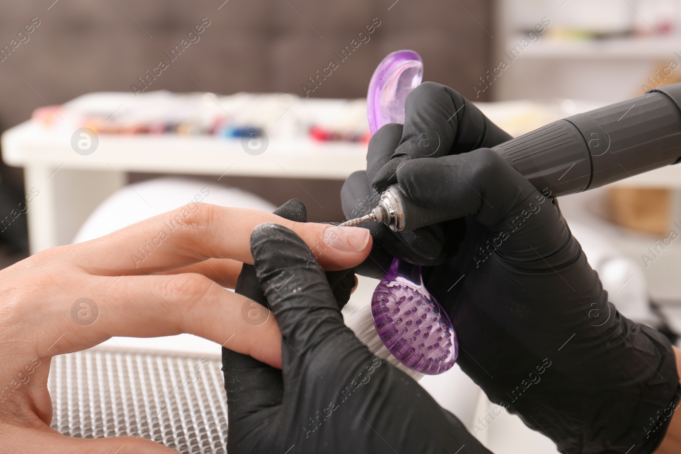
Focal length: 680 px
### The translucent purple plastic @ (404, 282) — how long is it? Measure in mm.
approx. 90 millimetres

